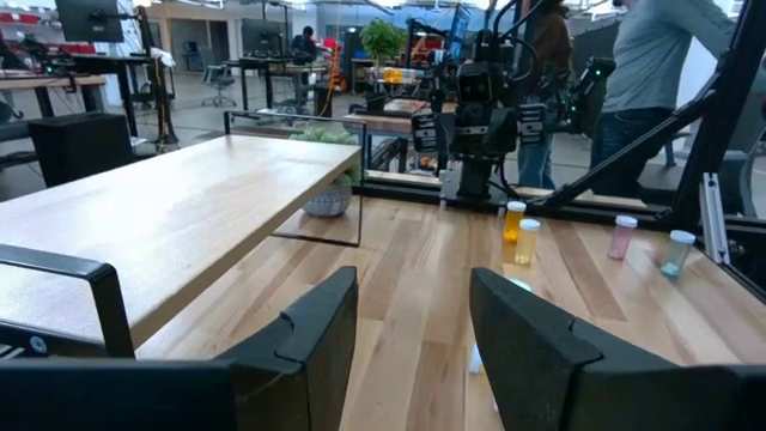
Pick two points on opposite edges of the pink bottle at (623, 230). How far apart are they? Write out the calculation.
True span ≈ 6.5 cm
Edges: (617, 258), (628, 215)
Apparent span = √((628 − 617)² + (258 − 215)²) = 44 px
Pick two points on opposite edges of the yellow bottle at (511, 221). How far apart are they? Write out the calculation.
True span ≈ 6.5 cm
Edges: (507, 241), (517, 201)
Apparent span = √((517 − 507)² + (241 − 201)²) = 41 px
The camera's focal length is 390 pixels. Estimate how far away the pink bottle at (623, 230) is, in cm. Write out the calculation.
Depth = focal length × true span / apparent span = 390 × 6.5 / 44 = 57.6 cm
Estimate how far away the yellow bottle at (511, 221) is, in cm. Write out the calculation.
Depth = focal length × true span / apparent span = 390 × 6.5 / 41 = 61.8 cm
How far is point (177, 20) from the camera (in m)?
4.24
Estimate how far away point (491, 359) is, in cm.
9.0
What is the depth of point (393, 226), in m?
0.65
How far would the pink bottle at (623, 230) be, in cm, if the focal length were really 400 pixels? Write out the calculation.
Depth = focal length × true span / apparent span = 400 × 6.5 / 44 = 59.1 cm
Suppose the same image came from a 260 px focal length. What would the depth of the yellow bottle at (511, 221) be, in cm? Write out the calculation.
Depth = focal length × true span / apparent span = 260 × 6.5 / 41 = 41.2 cm
